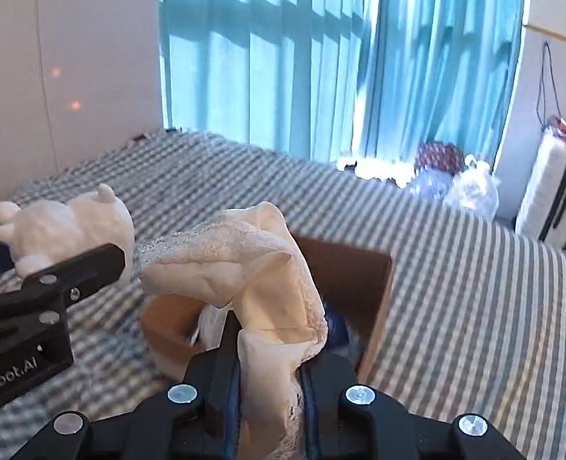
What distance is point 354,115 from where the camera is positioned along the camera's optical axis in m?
2.27

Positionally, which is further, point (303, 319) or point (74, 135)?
point (74, 135)

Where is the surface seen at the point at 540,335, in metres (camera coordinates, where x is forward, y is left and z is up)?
(0.404, -0.350, -0.143)

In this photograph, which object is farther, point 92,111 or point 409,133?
point 409,133

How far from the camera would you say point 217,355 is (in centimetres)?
9.4

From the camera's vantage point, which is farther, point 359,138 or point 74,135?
point 359,138

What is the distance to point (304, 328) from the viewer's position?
0.10 meters

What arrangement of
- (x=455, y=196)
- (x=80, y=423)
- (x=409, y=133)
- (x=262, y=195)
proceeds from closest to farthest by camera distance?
1. (x=80, y=423)
2. (x=262, y=195)
3. (x=455, y=196)
4. (x=409, y=133)

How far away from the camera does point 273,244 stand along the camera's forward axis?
109 millimetres

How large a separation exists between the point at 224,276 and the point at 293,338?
2.7 centimetres

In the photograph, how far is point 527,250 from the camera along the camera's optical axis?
54.0cm

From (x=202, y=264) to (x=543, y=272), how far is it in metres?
0.59

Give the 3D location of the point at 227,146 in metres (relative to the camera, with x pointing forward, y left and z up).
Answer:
(0.859, 0.130, 0.197)

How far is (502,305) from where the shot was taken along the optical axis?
0.46 m

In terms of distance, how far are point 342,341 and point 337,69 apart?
1.72 metres

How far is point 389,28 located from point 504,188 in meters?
1.18

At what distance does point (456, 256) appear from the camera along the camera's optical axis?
54.8 centimetres

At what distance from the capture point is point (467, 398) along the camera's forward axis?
36.6 cm

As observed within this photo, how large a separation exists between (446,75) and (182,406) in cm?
237.7

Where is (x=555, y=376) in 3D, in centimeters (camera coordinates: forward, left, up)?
(35.4, -34.8, -18.6)

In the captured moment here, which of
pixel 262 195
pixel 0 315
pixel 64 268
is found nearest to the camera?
pixel 0 315

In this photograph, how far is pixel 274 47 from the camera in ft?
4.30

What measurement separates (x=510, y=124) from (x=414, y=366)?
195.1cm
